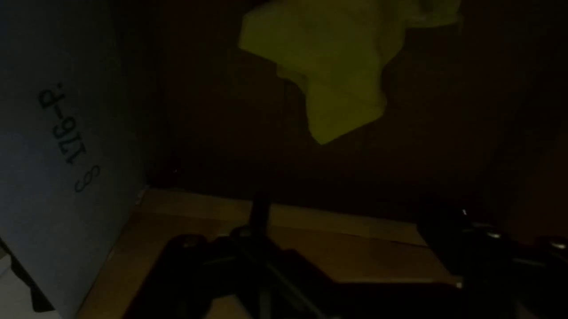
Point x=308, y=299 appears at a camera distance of 8.0 cm.
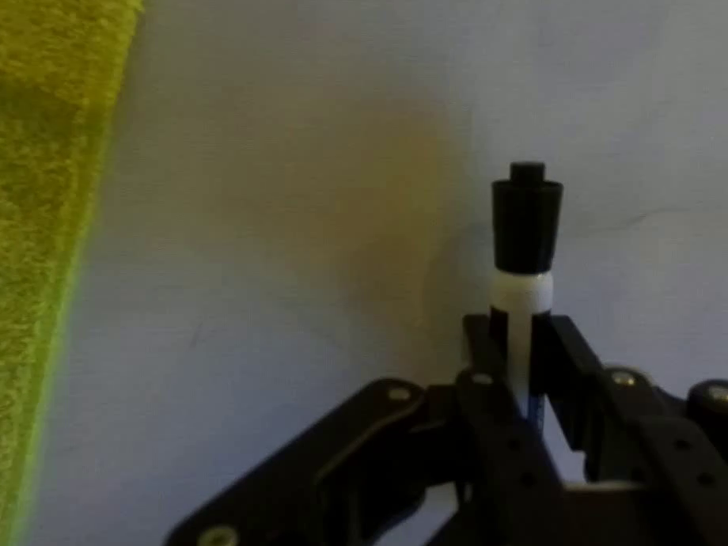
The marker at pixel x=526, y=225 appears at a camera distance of 14.3 cm.
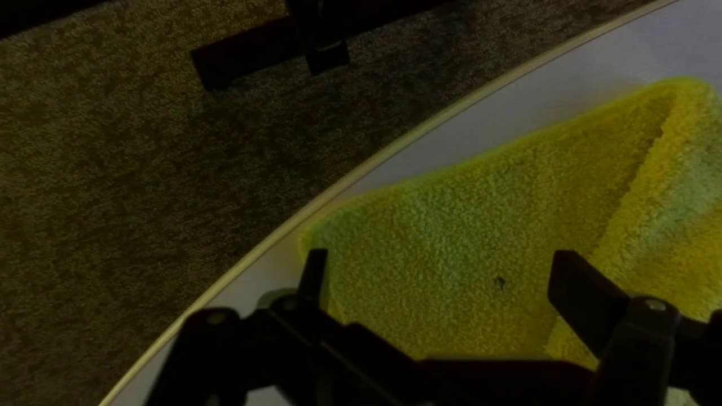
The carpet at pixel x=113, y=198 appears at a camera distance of 88.8 cm.
